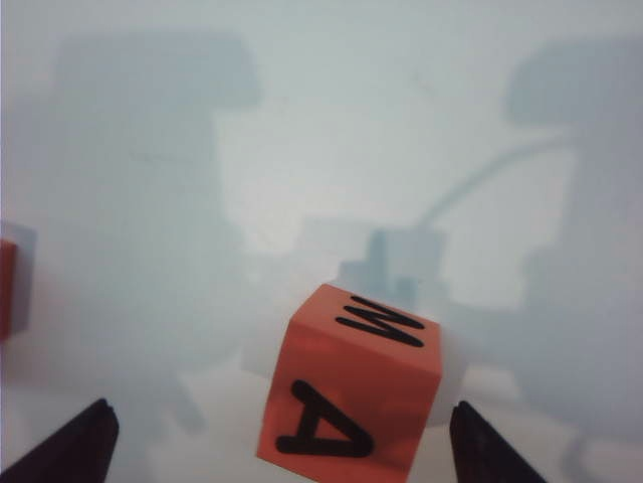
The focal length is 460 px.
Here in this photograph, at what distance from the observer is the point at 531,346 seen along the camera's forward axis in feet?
0.598

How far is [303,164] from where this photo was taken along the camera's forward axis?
0.191m

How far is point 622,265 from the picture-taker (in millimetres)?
171

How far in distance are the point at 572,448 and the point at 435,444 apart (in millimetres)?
54

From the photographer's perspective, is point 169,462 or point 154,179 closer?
point 154,179

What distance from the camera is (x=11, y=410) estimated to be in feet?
0.810

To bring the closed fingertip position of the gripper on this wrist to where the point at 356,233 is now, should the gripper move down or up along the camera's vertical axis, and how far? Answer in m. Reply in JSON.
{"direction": "up", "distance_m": 0.040}

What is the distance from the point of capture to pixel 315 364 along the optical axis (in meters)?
0.149

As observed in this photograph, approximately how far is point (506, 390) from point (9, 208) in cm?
24.6

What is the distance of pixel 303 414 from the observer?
152 mm

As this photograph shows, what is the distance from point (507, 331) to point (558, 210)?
0.051 m

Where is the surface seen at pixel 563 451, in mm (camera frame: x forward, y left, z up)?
(186, -96, -86)

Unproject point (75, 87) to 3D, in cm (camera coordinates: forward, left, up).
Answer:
(20.8, 11.4, 6.9)

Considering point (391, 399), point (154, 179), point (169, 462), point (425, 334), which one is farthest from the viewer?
point (169, 462)

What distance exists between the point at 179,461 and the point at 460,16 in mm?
235

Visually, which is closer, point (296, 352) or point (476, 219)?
point (296, 352)

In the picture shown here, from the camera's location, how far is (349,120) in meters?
0.184

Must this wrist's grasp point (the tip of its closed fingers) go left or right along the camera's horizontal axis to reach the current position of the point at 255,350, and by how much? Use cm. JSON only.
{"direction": "left", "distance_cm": 2.4}

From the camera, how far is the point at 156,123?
20.2 cm

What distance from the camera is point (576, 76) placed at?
16.5 cm

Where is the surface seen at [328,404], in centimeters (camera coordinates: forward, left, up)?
(15.0, 0.0, -5.4)

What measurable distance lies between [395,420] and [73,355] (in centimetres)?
17.3

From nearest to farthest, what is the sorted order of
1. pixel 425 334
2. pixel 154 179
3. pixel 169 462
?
pixel 425 334
pixel 154 179
pixel 169 462

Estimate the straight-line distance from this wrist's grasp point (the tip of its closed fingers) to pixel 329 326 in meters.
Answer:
0.057

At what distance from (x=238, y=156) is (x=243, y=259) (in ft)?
0.147

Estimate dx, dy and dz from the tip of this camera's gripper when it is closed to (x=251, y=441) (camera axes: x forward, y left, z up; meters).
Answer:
(0.121, 0.027, -0.058)

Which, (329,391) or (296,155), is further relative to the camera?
(296,155)
